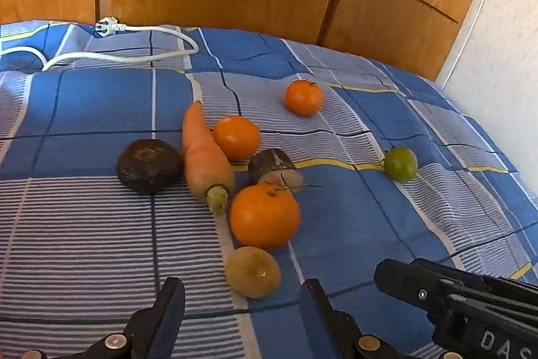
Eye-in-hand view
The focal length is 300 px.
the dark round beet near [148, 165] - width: 4.2 cm
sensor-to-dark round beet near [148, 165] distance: 17.7 cm
